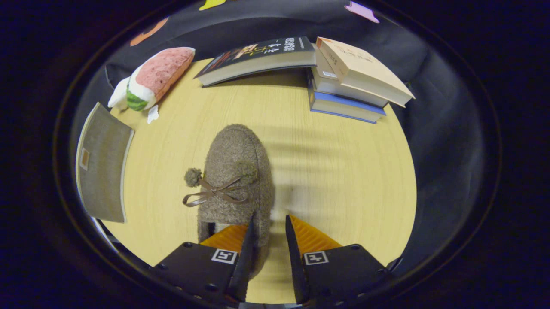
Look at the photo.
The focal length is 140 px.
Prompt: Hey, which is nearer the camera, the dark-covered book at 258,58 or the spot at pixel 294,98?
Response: The dark-covered book at 258,58 is the nearer one.

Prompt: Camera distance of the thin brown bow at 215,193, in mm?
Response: About 127 millimeters from the camera.

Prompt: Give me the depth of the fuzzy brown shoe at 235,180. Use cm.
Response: Roughly 13.3 centimeters.

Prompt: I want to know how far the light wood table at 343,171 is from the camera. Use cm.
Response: The camera is 19.7 centimeters from the light wood table at 343,171.

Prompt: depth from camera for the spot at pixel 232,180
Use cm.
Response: Looks like 13.3 centimeters.

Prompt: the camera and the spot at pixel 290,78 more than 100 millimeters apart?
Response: yep

